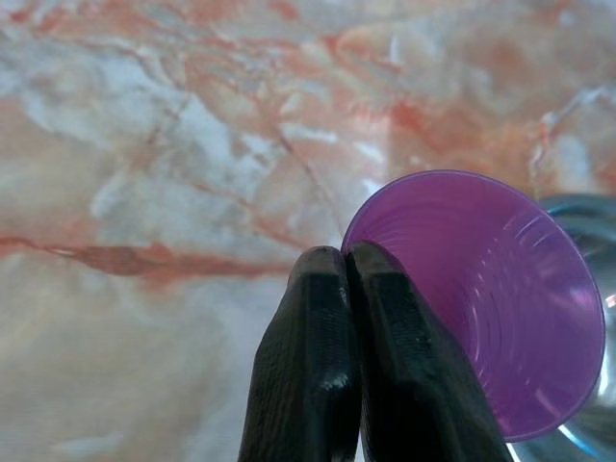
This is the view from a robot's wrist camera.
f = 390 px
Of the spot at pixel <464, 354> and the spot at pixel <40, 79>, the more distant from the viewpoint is the spot at pixel <40, 79>.
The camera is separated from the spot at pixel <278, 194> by 9.4 inches.
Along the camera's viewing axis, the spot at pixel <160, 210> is 8.7 inches out.
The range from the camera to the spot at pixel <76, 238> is 8.1 inches.
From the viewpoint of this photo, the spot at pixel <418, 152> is 10.8 inches away.
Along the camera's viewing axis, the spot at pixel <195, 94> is 10.2 inches out.
